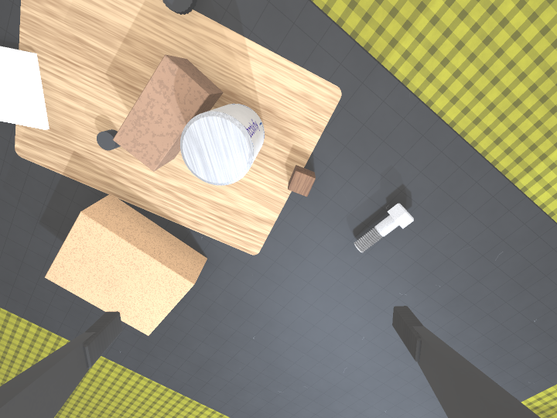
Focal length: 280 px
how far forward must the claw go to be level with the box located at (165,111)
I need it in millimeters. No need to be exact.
221

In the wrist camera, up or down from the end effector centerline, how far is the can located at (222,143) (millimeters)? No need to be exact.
up: 71

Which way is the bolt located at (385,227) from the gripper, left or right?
right

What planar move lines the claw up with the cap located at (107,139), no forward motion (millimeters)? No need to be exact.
left: 220, up: 78

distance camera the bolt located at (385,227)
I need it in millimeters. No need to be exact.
390

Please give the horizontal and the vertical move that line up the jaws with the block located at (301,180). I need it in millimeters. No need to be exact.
right: 39, up: 25

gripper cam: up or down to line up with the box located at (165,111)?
up

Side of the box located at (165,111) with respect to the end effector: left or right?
left

